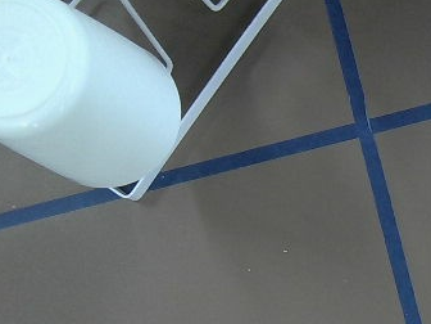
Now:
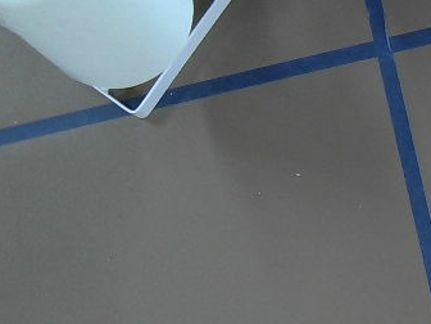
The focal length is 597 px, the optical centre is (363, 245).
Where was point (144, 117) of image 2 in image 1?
[137, 200]
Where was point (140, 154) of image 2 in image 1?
[134, 235]
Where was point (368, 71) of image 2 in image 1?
[351, 151]
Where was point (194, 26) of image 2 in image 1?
[184, 114]
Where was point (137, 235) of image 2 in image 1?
[132, 313]
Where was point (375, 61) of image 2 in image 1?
[356, 141]
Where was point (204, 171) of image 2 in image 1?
[195, 250]
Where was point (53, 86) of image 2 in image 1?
[49, 172]
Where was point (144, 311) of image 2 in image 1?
out of view
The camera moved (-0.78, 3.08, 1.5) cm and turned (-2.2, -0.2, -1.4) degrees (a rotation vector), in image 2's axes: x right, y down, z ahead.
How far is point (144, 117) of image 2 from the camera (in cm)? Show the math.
Match in image 1: (137, 200)
Lens distortion: small
With the camera's turn undone = (137, 200) rotated by (2.2, 0.2, 1.4) degrees = (140, 171)
Shift in y = 171 − 117 = 54 px
Pixels from centre = 171 − 245 = -74 px
Depth = (focal length × move down − pixels from centre × move ahead) / shift = (597 × 3.08 − (-74) × 1.5) / 54 = (1838.76 − (-111)) / 54 = 1949.76 / 54 = 36.1 cm
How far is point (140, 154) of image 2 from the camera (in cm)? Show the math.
Match in image 1: (134, 235)
Lens distortion: small
With the camera's turn undone = (134, 235) rotated by (2.2, 0.2, 1.4) degrees = (137, 207)
Shift in y = 207 − 154 = 53 px
Pixels from centre = 207 − 245 = -38 px
Depth = (focal length × move down − pixels from centre × move ahead) / shift = (597 × 3.08 − (-38) × 1.5) / 53 = (1838.76 − (-57)) / 53 = 1895.76 / 53 = 35.8 cm
